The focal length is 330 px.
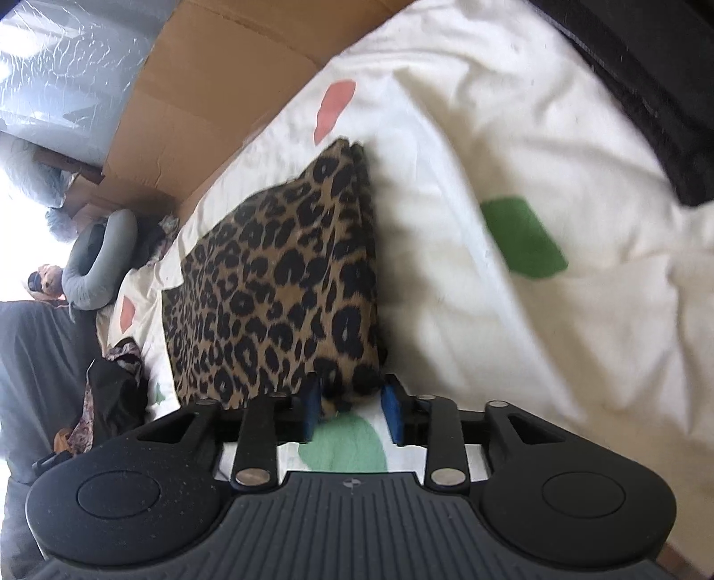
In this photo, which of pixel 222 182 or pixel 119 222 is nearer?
pixel 222 182

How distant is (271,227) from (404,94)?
0.135 m

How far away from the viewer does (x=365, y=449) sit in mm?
168

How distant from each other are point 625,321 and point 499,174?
9.2cm

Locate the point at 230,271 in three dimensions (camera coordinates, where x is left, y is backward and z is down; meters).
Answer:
(0.101, -0.259, -0.025)

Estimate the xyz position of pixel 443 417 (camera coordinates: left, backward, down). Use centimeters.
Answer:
(-2.4, -8.2, 3.1)

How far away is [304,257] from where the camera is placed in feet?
0.691

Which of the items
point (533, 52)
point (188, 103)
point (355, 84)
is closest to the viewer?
point (533, 52)

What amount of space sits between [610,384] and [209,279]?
0.970 ft

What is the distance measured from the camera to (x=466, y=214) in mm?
134

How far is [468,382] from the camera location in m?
0.136

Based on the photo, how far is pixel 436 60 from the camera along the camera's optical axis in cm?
18.3

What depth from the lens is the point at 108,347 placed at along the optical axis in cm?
63.0

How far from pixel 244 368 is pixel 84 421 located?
2.174 ft

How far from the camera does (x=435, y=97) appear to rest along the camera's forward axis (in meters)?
0.180

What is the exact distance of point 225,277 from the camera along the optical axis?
26.1cm

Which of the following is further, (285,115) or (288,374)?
(285,115)
